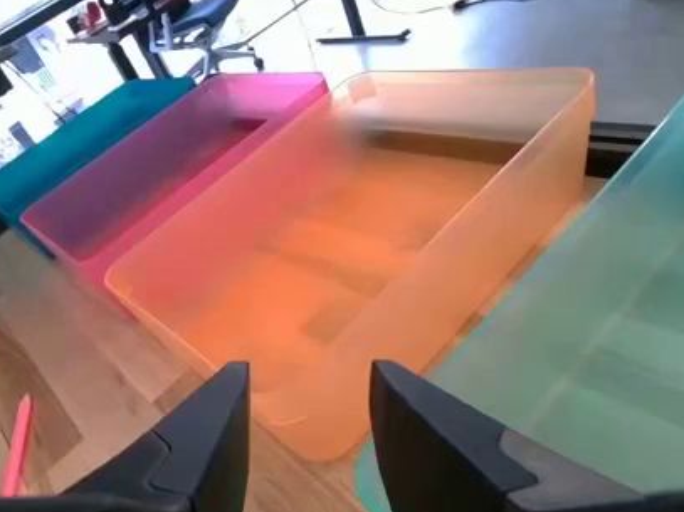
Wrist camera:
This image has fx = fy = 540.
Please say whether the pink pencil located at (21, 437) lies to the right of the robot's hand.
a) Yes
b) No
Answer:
b
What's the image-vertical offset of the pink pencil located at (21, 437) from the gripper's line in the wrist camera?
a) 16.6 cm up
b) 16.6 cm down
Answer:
b
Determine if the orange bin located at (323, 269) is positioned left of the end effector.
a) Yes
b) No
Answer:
b
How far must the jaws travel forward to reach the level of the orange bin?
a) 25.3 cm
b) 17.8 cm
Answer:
a
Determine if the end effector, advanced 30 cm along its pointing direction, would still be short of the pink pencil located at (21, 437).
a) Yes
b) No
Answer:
b
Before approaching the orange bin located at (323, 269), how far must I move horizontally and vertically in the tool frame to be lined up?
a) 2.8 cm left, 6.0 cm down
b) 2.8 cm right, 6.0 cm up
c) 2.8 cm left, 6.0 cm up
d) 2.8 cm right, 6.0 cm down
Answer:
d
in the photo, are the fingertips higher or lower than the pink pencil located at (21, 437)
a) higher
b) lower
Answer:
a
